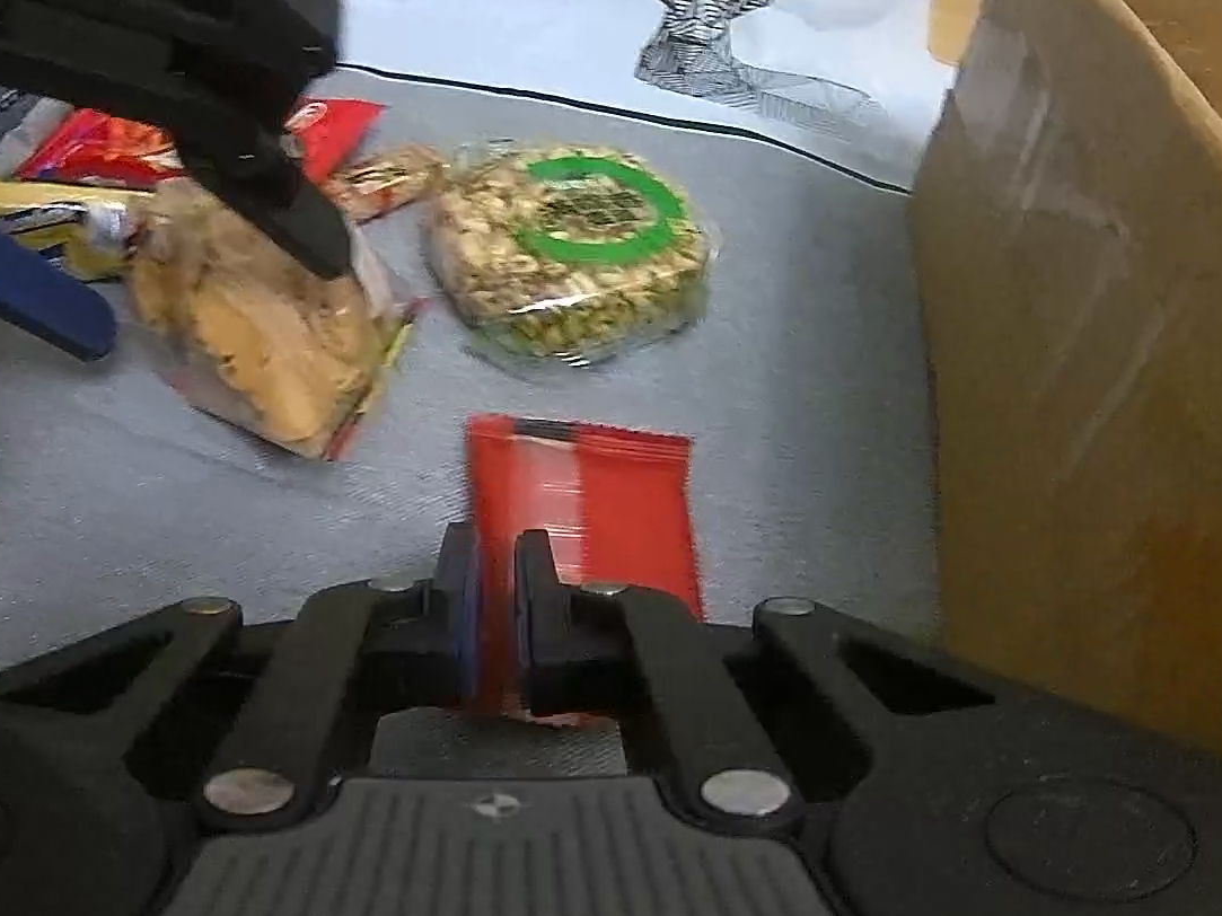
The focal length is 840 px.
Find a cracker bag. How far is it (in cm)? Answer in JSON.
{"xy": [272, 351], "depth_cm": 18.9}
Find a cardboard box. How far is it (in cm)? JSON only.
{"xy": [1127, 328], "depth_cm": 12.3}
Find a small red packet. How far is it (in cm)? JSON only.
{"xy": [586, 509], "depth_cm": 15.1}
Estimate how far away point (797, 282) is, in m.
0.27
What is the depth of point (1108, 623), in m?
0.11
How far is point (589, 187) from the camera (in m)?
0.26
